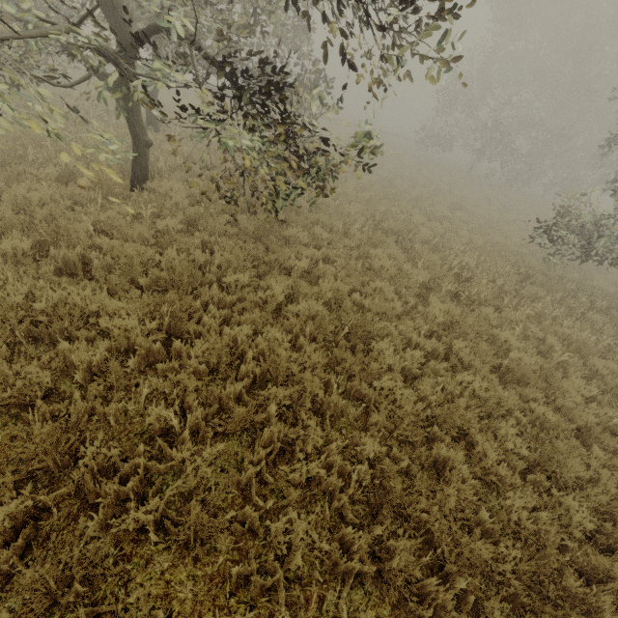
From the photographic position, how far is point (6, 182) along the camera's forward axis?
6.85 meters

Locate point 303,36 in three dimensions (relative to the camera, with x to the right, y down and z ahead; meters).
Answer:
(-0.22, -11.38, 12.89)

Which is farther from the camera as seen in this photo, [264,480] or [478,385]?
[478,385]

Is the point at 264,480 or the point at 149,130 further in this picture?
the point at 149,130

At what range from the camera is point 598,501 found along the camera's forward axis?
12.8ft

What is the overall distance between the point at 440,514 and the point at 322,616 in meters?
1.59

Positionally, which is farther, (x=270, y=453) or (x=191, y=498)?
(x=270, y=453)

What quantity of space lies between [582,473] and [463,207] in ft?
51.1

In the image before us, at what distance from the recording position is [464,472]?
3.94 metres

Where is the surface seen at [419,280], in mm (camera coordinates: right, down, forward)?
(2904, -748, 8117)

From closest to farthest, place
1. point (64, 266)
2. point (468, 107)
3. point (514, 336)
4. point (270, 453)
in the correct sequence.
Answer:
point (270, 453)
point (64, 266)
point (514, 336)
point (468, 107)

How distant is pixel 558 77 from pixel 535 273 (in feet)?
76.4

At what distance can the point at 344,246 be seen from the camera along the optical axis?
946 centimetres

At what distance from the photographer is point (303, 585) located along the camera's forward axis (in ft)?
9.47

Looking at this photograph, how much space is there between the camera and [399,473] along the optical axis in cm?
397

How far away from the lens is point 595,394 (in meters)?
6.45

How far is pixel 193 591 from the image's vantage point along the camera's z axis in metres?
2.65

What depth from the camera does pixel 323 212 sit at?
32.5 feet

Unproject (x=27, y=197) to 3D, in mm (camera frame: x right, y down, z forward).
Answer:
(-5192, -2057, 5699)

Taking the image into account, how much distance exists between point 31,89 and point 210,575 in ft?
18.2

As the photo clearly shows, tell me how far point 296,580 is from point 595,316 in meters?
10.8

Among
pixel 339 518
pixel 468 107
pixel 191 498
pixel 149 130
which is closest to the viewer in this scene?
pixel 191 498
